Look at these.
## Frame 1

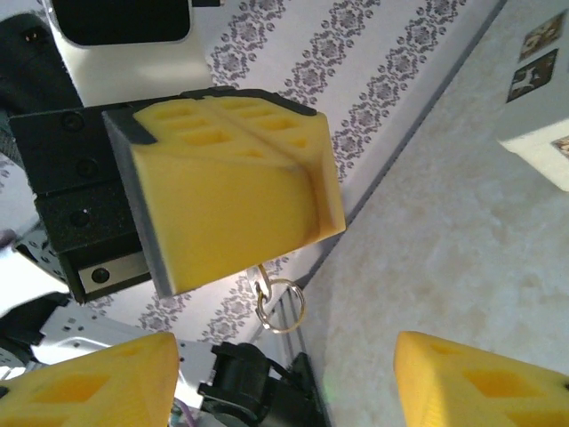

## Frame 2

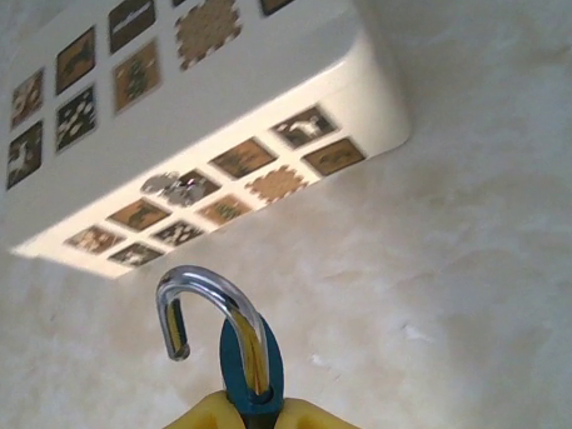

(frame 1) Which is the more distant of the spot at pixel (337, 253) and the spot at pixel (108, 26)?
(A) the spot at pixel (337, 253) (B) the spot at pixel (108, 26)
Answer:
A
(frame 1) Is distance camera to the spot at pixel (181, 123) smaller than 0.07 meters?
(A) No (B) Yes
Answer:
A
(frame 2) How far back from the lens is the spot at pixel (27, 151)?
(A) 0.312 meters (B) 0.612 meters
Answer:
A
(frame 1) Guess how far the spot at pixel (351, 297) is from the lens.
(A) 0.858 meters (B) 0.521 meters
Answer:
B
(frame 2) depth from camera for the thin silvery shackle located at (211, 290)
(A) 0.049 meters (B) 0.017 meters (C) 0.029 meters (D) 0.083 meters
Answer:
D
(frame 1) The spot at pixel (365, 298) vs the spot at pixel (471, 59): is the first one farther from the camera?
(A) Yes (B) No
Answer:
B
